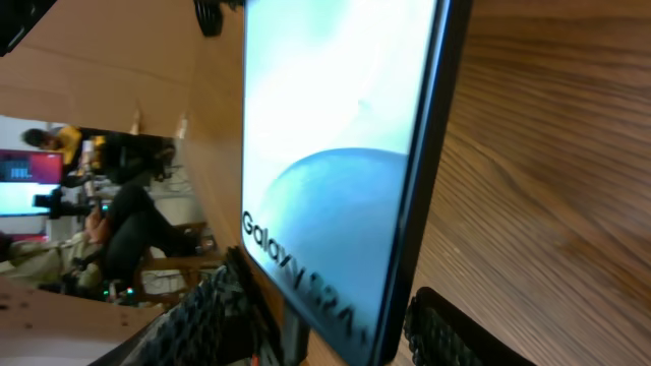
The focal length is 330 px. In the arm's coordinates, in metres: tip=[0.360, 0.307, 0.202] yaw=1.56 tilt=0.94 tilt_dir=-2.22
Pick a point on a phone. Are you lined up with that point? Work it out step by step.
Phone: pixel (351, 61)
Spot straight below the gripper: (322, 302)
Gap right in the image ≈ 0.025 m
Gap up in the image ≈ 0.058 m
Image right, in the arm's axes = (cos(yaw), sin(yaw)) = (cos(1.56), sin(1.56)) = (0.011, 1.000)
Image up, in the arm's axes = (-sin(yaw), cos(yaw)) = (-1.000, 0.011)
Move = gap right × image right + gap up × image up = 0.025 × (0.011, 1.000) + 0.058 × (-1.000, 0.011) = (-0.058, 0.026) m
Goal = tip + move = (0.360, 0.307) + (-0.058, 0.026) = (0.302, 0.333) m
Length of the move = √((-0.058)² + 0.026²) = 0.064 m
Lined up (within 0.02 m)? 0.064 ≥ 0.02, so no
